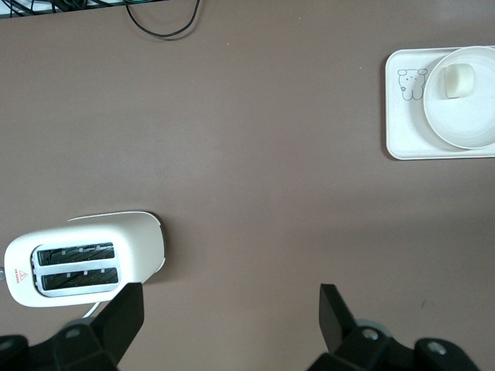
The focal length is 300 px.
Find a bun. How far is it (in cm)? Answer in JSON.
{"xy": [457, 80], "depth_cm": 57.7}
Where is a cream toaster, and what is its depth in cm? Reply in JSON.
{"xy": [85, 258], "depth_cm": 52.4}
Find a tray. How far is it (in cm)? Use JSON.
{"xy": [401, 131], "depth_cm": 60.7}
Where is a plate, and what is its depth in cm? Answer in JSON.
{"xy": [472, 123], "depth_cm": 59.7}
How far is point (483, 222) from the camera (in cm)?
61.7
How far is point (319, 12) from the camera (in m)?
0.609
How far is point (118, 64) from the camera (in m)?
0.625
